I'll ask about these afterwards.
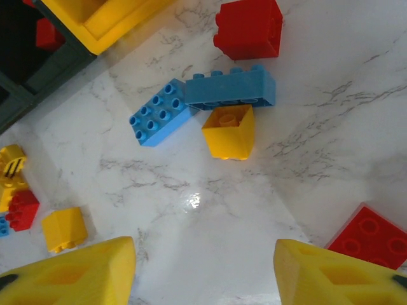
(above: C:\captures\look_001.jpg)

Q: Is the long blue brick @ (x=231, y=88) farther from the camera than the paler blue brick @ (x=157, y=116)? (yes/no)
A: No
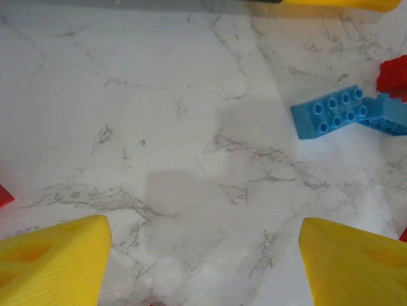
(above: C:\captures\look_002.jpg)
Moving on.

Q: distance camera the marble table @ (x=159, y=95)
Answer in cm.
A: Seen from the camera, the marble table @ (x=159, y=95) lies at a depth of 19 cm.
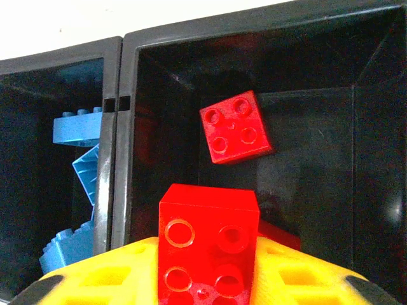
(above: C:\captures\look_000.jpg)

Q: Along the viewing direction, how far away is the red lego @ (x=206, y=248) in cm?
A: The distance from the camera to the red lego @ (x=206, y=248) is 8 cm.
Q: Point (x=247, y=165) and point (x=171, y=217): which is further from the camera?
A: Between point (x=171, y=217) and point (x=247, y=165), the one that lies farther from the camera is point (x=247, y=165).
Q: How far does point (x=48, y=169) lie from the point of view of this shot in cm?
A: From where the picture was taken, point (x=48, y=169) is about 20 cm away.
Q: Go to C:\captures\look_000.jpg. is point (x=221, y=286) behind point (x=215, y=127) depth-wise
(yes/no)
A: No
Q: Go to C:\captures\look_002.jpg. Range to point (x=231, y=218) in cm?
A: Point (x=231, y=218) has a depth from the camera of 20 cm.
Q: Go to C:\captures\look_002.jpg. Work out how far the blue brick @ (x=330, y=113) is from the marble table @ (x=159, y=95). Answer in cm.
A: The segment joining the blue brick @ (x=330, y=113) and the marble table @ (x=159, y=95) has a length of 14 cm.
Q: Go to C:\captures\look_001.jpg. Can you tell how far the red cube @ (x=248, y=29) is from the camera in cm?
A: From where the picture was taken, the red cube @ (x=248, y=29) is about 17 cm away.
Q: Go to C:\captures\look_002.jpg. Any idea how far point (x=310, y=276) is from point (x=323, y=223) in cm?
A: A string stretched from point (x=310, y=276) to point (x=323, y=223) would measure 2 cm.
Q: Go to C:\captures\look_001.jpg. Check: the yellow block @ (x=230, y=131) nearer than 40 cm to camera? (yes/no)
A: Yes
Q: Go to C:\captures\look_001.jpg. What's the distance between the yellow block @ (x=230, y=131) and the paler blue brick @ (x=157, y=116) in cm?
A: The paler blue brick @ (x=157, y=116) lies at a distance from the yellow block @ (x=230, y=131) of about 8 cm.
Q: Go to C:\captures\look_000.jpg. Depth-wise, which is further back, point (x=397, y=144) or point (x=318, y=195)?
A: In terms of distance to the camera, between point (x=397, y=144) and point (x=318, y=195) the larger belongs to point (x=318, y=195).
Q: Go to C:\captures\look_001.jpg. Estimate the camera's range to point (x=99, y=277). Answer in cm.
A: In camera coordinates, point (x=99, y=277) has a depth of 6 cm.
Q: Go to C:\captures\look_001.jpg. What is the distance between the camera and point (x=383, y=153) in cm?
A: Along the camera's viewing axis, point (x=383, y=153) is 16 cm out.
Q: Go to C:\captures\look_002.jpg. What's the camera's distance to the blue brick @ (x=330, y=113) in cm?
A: The z-distance from the camera to the blue brick @ (x=330, y=113) is 21 cm.
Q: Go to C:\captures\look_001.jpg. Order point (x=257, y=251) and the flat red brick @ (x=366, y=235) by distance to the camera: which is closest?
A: Out of point (x=257, y=251) and the flat red brick @ (x=366, y=235), closest to the camera is the flat red brick @ (x=366, y=235).
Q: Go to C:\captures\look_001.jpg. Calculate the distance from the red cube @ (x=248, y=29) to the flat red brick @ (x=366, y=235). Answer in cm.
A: A straight line from the red cube @ (x=248, y=29) to the flat red brick @ (x=366, y=235) would be 15 cm long.
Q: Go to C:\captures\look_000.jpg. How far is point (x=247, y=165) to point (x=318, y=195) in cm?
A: Point (x=247, y=165) and point (x=318, y=195) are 5 cm apart.
